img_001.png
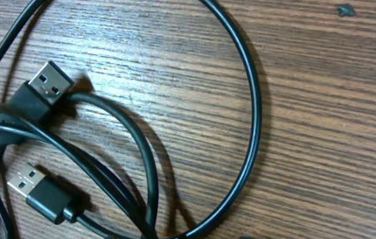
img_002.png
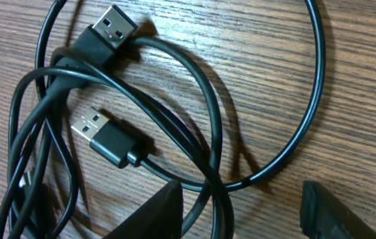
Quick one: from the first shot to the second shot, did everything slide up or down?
up
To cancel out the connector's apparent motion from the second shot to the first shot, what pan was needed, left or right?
left
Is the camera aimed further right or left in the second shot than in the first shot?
left
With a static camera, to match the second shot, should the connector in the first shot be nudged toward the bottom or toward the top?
toward the top
